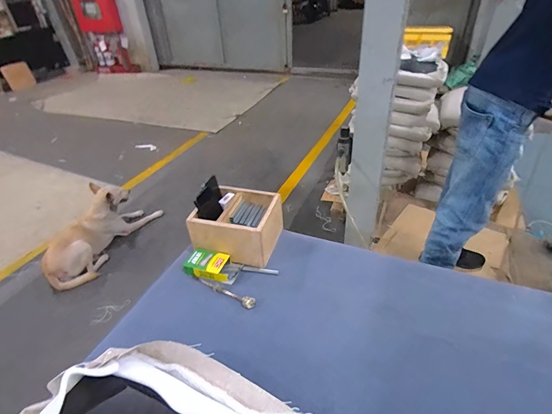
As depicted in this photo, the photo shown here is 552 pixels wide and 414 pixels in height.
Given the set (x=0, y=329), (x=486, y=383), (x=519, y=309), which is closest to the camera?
(x=486, y=383)

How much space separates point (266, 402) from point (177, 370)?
0.627 ft

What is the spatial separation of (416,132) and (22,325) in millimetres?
2463

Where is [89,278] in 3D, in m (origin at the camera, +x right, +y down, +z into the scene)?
(-1.144, 0.441, 2.003)

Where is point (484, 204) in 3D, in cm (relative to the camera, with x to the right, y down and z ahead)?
(69.3, -1.0, 109.3)

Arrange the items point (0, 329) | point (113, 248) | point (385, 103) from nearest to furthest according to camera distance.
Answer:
point (385, 103), point (0, 329), point (113, 248)

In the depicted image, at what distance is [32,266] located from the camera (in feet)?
6.788

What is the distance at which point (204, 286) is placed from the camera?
86.8cm

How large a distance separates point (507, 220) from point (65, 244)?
2.747 metres

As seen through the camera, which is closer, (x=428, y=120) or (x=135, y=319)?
(x=135, y=319)

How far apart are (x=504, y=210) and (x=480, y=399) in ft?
5.940

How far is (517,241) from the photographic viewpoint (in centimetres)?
164.2

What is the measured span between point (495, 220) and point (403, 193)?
56.9 cm

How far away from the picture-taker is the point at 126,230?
233.8cm

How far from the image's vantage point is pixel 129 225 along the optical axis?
2.354 meters

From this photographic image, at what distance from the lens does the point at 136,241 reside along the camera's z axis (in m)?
2.326

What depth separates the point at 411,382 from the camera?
646 mm

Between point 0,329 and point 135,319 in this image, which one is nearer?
point 135,319

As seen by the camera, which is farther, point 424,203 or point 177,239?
point 177,239

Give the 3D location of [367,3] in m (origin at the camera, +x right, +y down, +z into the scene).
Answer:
(0.290, -0.643, 1.042)

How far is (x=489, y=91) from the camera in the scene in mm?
1010

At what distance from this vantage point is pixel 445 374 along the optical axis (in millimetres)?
655

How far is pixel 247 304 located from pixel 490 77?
0.996 meters
